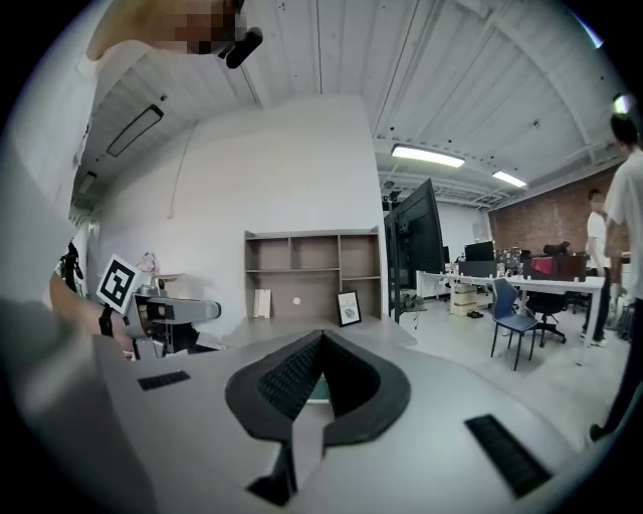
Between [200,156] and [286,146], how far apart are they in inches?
38.42

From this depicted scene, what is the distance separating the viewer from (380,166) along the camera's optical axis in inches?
99.79

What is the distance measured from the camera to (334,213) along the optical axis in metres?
1.074

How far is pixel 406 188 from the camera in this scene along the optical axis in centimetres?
314.2

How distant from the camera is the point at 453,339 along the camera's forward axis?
152.4 centimetres

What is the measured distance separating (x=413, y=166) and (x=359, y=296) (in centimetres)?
289.6

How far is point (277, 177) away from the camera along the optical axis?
43.53 inches

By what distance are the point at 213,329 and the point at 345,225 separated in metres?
1.372

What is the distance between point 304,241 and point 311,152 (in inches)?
29.71

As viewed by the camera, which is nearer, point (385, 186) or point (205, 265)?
point (205, 265)

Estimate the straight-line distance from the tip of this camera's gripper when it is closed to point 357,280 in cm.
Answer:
97.4

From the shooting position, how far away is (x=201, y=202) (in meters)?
1.119

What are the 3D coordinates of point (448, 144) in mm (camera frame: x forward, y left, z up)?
(1728, -2054, 1820)

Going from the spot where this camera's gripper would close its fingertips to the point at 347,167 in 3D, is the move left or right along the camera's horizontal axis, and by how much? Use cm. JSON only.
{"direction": "right", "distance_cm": 19.5}

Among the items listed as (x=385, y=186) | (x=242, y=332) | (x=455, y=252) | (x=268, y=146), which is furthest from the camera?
(x=455, y=252)

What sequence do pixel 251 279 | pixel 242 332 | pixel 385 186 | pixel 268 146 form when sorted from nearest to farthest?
pixel 242 332 < pixel 251 279 < pixel 268 146 < pixel 385 186

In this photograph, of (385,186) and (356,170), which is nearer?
(356,170)

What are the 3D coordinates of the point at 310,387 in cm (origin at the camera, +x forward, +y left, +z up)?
(8.7, 0.9, -9.3)

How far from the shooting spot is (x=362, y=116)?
113.6cm

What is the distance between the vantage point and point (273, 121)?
45.37 inches

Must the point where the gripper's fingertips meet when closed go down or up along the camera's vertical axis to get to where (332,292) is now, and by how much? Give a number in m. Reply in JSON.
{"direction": "down", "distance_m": 0.211}

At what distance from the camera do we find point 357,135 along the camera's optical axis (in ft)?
3.672

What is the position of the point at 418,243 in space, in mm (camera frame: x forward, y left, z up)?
(1196, -827, 99)

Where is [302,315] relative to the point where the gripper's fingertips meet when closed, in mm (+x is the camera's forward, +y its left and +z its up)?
(930, 139, -383)

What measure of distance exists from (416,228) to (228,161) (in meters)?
1.805

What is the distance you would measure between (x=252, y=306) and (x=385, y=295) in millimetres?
957
